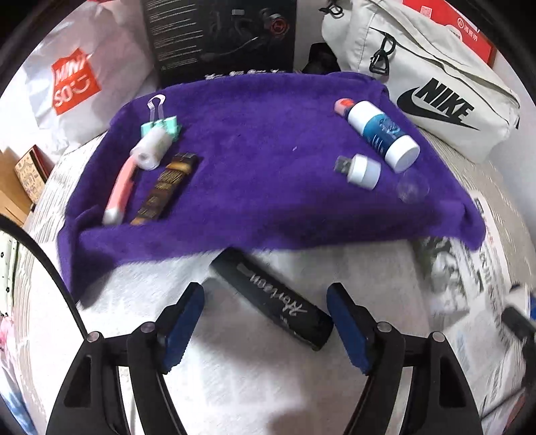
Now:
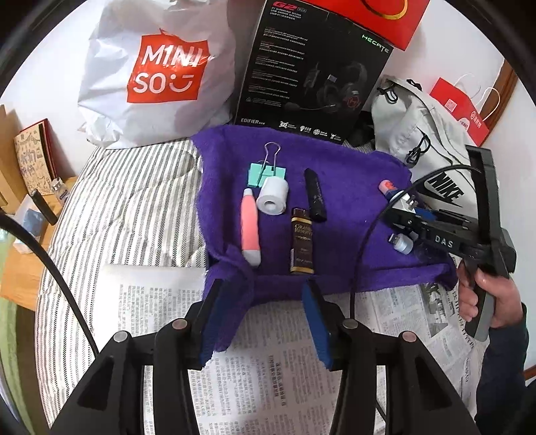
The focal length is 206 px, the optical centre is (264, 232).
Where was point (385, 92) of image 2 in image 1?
[329, 10]
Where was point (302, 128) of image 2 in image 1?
[232, 74]
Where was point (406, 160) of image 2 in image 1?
[371, 70]
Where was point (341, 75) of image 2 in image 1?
[249, 6]
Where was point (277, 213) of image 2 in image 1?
[155, 166]
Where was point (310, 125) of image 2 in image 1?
[241, 69]
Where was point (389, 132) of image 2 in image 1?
[344, 48]
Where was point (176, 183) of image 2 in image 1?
hidden
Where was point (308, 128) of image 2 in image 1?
[239, 72]
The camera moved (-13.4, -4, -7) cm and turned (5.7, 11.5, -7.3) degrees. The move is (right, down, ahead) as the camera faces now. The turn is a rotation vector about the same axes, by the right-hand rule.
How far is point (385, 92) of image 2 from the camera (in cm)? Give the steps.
Match in image 1: (329, 10)
Lens distortion: too large to triangulate
Depth ~ 28.5 cm
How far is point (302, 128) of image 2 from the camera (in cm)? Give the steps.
Match in image 1: (232, 74)
Lens distortion: too large to triangulate
Depth ~ 32.0 cm
